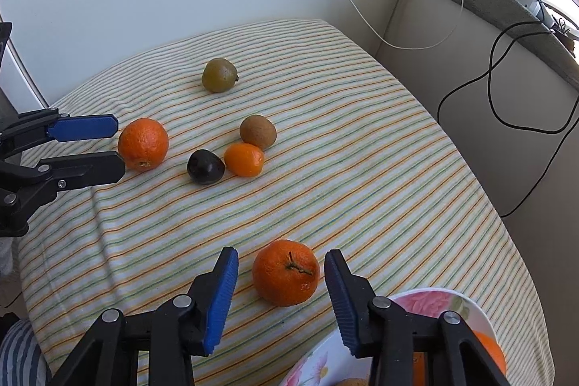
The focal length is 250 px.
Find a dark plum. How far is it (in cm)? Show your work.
Pixel: (205, 166)
Endpoints: (197, 184), (213, 152)
Span in the image = √((213 − 197)² + (184 − 152)²) = 36 px
Real span ≈ 2.3 cm
Distance from the camera = focal length × real span / span in the image = 250 × 2.3 / 36 = 16.0 cm
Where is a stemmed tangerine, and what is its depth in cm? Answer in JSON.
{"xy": [286, 272], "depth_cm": 11.9}
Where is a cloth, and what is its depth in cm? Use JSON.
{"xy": [357, 139], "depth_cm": 20.1}
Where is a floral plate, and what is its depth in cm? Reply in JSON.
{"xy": [300, 380], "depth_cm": 9.2}
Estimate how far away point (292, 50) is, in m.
0.25
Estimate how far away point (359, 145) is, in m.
0.20
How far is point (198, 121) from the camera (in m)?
0.19
